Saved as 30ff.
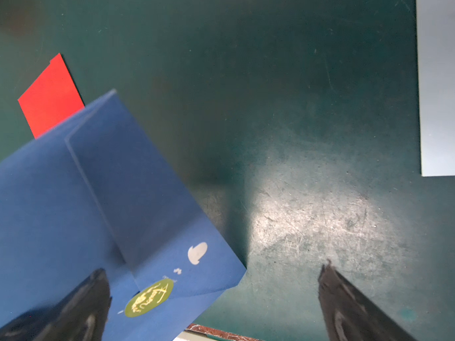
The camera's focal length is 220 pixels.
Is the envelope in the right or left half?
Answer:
Left.
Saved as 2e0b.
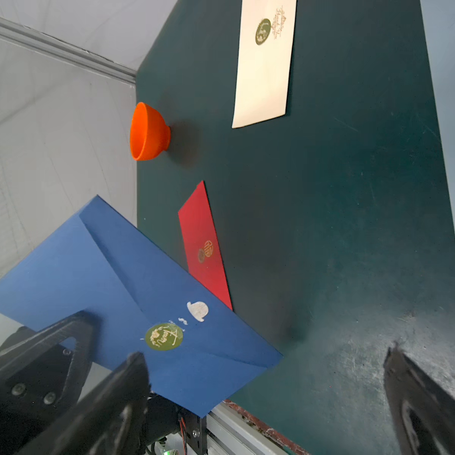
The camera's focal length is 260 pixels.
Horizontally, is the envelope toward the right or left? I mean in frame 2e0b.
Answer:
Left.
